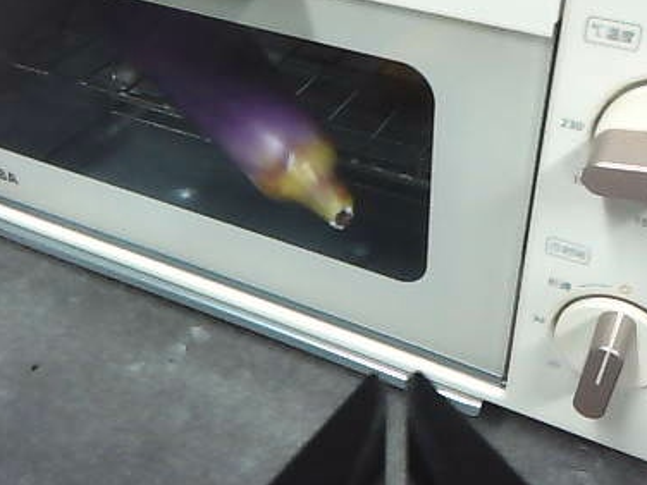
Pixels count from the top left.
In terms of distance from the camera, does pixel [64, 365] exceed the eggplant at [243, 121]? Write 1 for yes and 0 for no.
1
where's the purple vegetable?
it's inside the white oven, behind the glass door.
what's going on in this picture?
a white toaster oven with two knobs sits on a dark grey surface with an eggplant visible inside, and the tips of a dark gripper show at the bottom.
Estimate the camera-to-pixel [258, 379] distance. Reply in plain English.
Maybe 13.3 in.
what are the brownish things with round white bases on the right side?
the oven's control knobs
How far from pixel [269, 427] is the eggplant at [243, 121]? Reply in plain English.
Close to 4.9 in.
